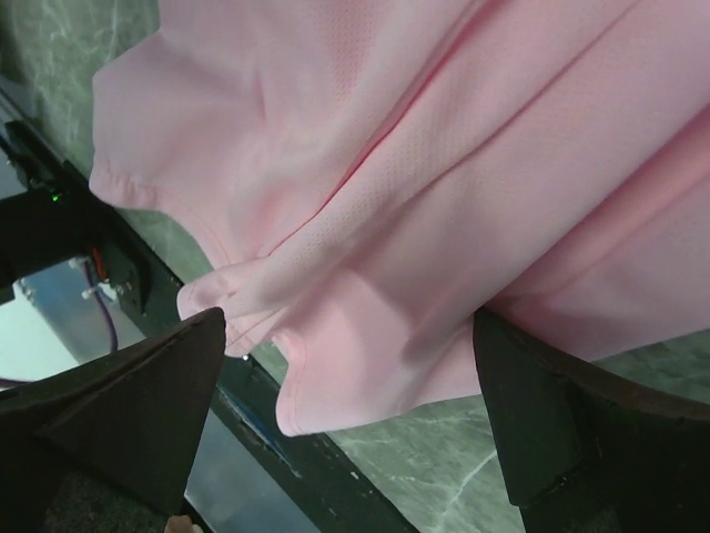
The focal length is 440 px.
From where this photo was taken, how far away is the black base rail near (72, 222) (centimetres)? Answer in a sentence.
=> It's about 34.4cm away.
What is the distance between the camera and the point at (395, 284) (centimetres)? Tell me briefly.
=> Maybe 14.3cm.
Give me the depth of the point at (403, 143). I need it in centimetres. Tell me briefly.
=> 11.3cm or so.
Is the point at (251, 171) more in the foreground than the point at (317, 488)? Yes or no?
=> Yes
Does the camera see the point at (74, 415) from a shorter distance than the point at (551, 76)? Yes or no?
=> Yes
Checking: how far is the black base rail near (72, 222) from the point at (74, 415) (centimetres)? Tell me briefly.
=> approx 33.3cm
